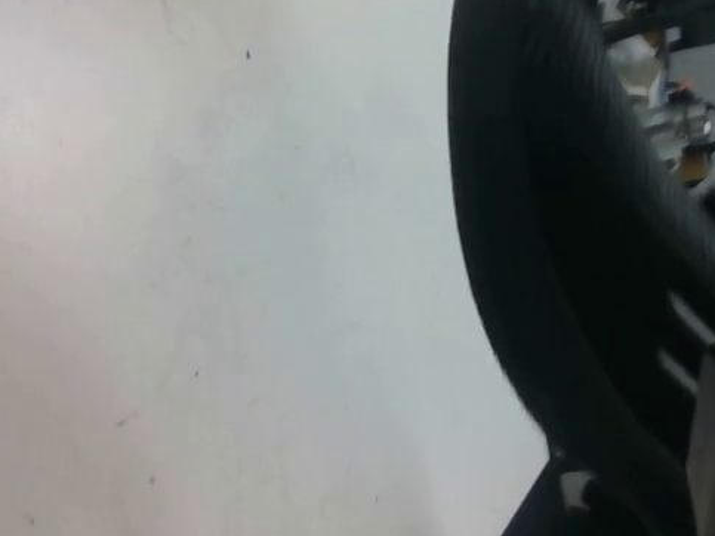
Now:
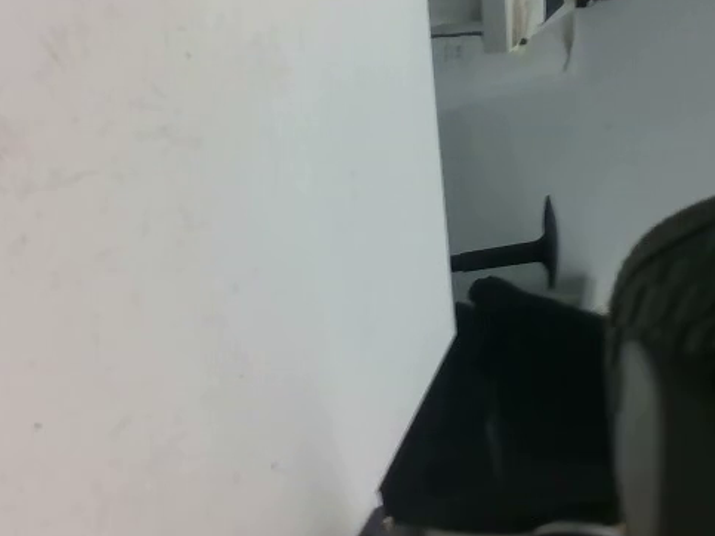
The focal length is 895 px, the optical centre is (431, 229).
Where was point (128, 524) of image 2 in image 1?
[268, 477]
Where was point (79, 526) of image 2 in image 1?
[232, 459]
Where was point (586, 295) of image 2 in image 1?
hidden
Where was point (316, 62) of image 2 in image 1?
[396, 175]
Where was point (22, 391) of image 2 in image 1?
[193, 341]
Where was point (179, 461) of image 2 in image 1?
[305, 446]
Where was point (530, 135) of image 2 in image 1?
hidden
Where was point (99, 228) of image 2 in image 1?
[240, 247]
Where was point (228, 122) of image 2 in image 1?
[329, 201]
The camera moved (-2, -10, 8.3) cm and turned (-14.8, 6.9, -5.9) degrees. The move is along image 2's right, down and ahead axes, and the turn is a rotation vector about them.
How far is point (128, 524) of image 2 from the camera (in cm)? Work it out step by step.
Same point in image 1: (268, 477)
Lens distortion: small
With the camera's turn undone = (268, 477) rotated by (14.8, -6.9, 5.9) degrees = (148, 220)
Shift in y = 220 − 524 = -304 px
Pixels from centre = 220 − 229 = -9 px
Depth = (focal length × move down − pixels from centre × move ahead) ÷ shift = (895 × (-10) − (-9) × 8.3) ÷ (-304) = (-8950 − (-74.7)) ÷ (-304) = -8875.3 ÷ (-304) = 29.2 cm
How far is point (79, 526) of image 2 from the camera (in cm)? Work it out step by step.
Same point in image 1: (232, 459)
Lens distortion: small
With the camera's turn undone = (232, 459) rotated by (14.8, -6.9, 5.9) degrees = (111, 200)
Shift in y = 200 − 526 = -326 px
Pixels from centre = 200 − 229 = -29 px
Depth = (focal length × move down − pixels from centre × move ahead) ÷ shift = (895 × (-10) − (-29) × 8.3) ÷ (-326) = (-8950 − (-240.7)) ÷ (-326) = -8709.3 ÷ (-326) = 26.7 cm
